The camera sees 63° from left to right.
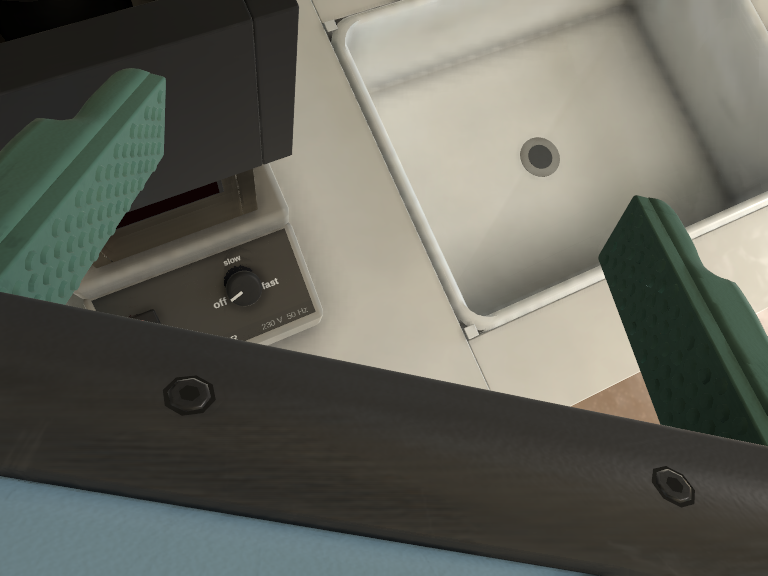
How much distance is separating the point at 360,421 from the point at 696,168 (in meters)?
0.942

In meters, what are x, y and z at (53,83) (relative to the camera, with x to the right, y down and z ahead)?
(-0.110, -0.068, 0.210)

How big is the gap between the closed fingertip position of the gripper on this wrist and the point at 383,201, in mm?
480

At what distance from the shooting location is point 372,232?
619mm

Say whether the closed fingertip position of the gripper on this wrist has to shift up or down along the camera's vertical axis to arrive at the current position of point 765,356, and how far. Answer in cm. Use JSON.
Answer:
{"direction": "down", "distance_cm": 3.9}

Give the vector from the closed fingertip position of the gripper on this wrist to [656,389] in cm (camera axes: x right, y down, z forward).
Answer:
(5.0, 4.7, -2.6)

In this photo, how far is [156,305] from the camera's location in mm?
489

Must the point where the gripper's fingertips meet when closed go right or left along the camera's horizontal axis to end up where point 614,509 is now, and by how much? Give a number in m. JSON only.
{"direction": "right", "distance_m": 0.019}

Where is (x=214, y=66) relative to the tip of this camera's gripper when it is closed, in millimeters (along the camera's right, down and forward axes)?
(-69, -57, 90)

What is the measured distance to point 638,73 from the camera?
89.2 cm

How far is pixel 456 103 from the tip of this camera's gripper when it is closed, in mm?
726

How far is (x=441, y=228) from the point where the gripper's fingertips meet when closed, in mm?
653

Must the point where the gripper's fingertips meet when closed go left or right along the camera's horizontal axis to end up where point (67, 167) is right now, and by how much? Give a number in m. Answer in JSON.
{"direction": "left", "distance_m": 0.056}

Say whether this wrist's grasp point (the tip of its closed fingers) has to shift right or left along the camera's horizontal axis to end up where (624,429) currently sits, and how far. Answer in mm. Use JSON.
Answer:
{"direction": "right", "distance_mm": 23}

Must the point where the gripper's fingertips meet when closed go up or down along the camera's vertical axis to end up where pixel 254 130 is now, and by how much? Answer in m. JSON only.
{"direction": "up", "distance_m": 0.050}

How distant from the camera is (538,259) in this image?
2.662 feet

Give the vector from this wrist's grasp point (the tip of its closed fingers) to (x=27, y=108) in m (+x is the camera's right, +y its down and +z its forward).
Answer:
(-0.127, -0.035, 0.066)

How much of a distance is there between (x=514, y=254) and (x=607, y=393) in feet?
3.312

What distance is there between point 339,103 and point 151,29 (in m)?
0.436

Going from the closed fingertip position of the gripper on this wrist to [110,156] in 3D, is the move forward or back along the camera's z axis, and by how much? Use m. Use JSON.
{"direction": "back", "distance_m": 0.037}
